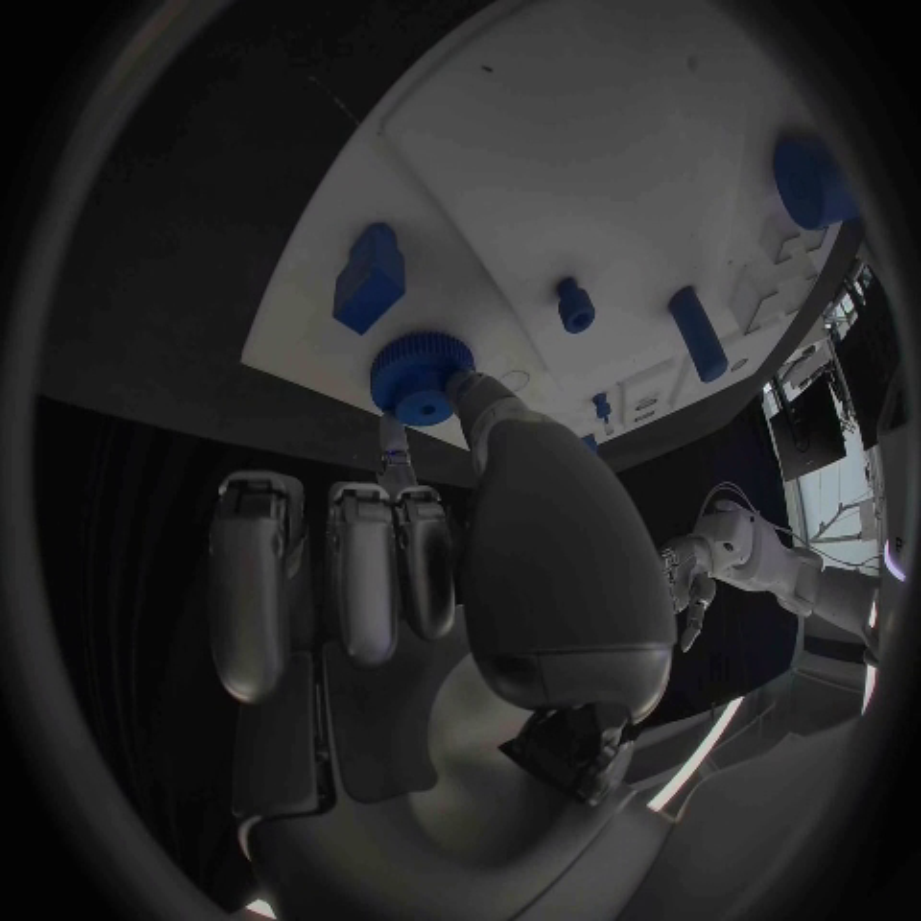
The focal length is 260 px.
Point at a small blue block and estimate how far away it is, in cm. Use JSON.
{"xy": [369, 275], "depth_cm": 6.2}
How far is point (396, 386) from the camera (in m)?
0.135
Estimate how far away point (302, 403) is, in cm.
15.6
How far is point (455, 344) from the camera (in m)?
0.128
